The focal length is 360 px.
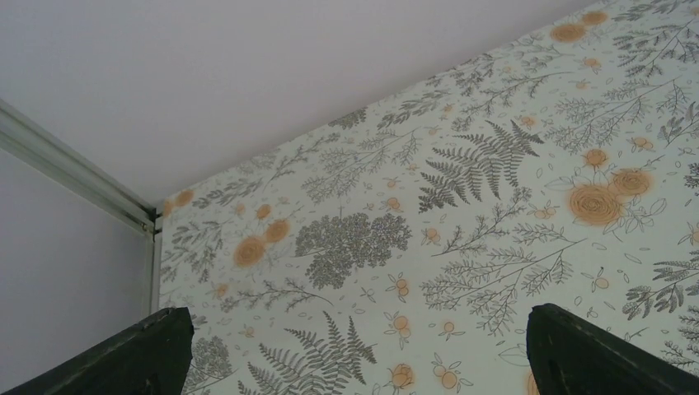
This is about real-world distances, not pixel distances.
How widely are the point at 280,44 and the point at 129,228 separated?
334 millimetres

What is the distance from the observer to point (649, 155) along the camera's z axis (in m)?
0.343

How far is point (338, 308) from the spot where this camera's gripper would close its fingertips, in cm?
26.7

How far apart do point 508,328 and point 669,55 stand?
1.208 ft

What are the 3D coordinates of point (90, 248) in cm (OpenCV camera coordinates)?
(-31.5, 6.3, 42.7)

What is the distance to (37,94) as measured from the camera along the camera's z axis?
0.378 m

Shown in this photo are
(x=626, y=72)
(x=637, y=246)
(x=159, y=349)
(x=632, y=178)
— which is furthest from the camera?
(x=626, y=72)

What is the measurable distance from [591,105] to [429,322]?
11.82 inches

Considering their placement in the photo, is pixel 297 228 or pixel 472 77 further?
pixel 472 77

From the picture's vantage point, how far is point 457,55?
0.492 meters

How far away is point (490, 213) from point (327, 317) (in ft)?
0.632

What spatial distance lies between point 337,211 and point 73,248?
306mm

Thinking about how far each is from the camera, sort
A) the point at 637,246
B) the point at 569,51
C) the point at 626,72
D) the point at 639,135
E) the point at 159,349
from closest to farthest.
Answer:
the point at 159,349 < the point at 637,246 < the point at 639,135 < the point at 626,72 < the point at 569,51

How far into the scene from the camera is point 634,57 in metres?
0.412

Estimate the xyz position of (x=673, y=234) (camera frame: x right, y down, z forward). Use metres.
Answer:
(0.273, 0.032, 0.299)

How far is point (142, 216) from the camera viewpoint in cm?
52.1

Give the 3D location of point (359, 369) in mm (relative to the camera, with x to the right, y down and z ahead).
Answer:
(8, 153, 313)

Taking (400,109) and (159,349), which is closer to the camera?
(159,349)

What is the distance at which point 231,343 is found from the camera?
0.363 meters

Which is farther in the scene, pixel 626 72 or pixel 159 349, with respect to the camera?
pixel 626 72

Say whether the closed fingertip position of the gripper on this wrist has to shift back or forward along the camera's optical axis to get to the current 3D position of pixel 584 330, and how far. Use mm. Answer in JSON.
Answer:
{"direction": "back", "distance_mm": 23}

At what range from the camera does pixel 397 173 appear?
0.421 m

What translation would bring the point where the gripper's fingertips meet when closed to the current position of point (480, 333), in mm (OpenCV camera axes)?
(108, 82, 206)

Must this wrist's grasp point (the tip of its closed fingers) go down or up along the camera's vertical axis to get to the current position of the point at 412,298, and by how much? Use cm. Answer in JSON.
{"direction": "down", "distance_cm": 6.1}

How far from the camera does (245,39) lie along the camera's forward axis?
395 millimetres

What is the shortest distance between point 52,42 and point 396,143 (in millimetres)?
373

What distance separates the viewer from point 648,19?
1.435 feet
